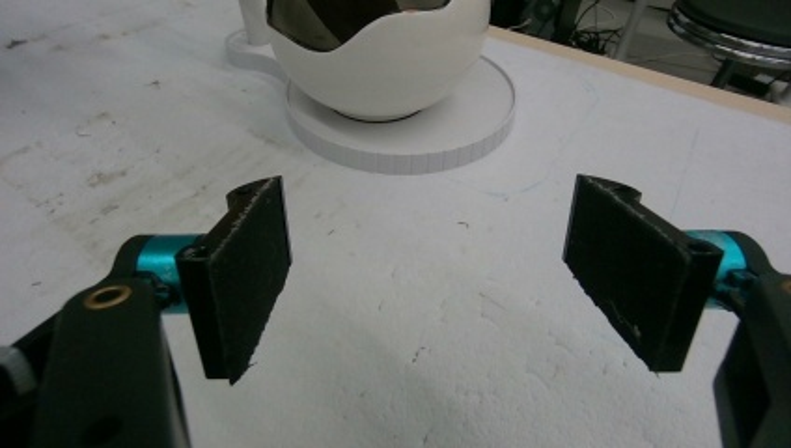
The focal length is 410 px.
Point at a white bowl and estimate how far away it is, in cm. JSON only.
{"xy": [390, 70], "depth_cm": 21.1}
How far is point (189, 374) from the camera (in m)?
0.16
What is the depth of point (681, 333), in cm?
7.4
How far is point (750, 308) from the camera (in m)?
0.07
